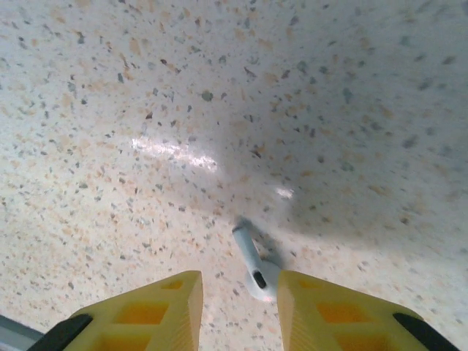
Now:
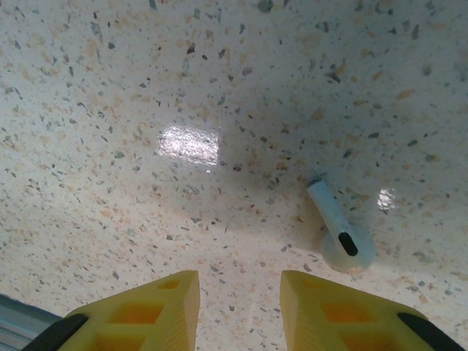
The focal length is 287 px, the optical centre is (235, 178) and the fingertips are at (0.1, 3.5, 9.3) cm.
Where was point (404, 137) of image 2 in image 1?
[306, 203]
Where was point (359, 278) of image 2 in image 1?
[270, 306]
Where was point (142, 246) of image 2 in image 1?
[98, 262]
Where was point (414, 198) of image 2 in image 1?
[315, 246]
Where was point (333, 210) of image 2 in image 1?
[250, 252]
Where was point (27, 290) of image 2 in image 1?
out of view
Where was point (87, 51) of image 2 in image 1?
[62, 102]
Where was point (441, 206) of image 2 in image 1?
[333, 254]
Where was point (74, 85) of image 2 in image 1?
[49, 126]
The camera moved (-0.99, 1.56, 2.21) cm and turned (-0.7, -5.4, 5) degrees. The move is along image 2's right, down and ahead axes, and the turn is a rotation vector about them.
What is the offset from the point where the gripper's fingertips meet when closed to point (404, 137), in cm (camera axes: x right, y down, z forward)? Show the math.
Match in image 1: (306, 203)
Lens distortion: small
With the camera's turn undone = (306, 203) rotated by (0.7, 5.4, -5) degrees = (337, 192)
Parallax in x = 337 - 404 = -67 px
Pixels from centre = 337 - 235 = 102 px
Depth = (focal length * move right - pixels from centre * move ahead) / parallax = (287 * (-0.99) - 102 * 2.21) / (-67) = (-284.13 - 225.42) / (-67) = -509.55 / (-67) = 7.6 cm
Right of the camera = (x - centre x) * depth / focal length = (404 - 235) * 7.6 / 287 = 4.5 cm
Down from the camera = (y - centre y) * depth / focal length = (137 - 178) * 7.6 / 287 = -1.1 cm
Offset = (right, down, depth) - fingertips = (4.5, -1.1, 7.6) - (0.1, 3.5, 9.3) = (4.4, -4.6, -1.7) cm
Between the fingers? no
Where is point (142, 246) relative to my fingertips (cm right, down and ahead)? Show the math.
Match in image 1: (98, 262)
Lens distortion: small
With the camera's turn undone = (98, 262) rotated by (0.7, 5.4, -5) degrees = (137, 265)
Parallax in y = 265 - 246 = 19 px
Pixels from centre = 265 - 178 = 87 px
Depth = (focal length * move down - pixels from centre * move ahead) / parallax = (287 * 1.56 - 87 * 2.21) / 19 = (447.72 - 192.27) / 19 = 255.45 / 19 = 13.4 cm
Right of the camera = (x - centre x) * depth / focal length = (142 - 235) * 13.4 / 287 = -4.3 cm
Down from the camera = (y - centre y) * depth / focal length = (246 - 178) * 13.4 / 287 = 3.2 cm
Offset = (right, down, depth) - fingertips = (-4.3, 3.2, 13.4) - (0.1, 3.5, 9.3) = (-4.4, -0.3, 4.1) cm
Between the fingers? no
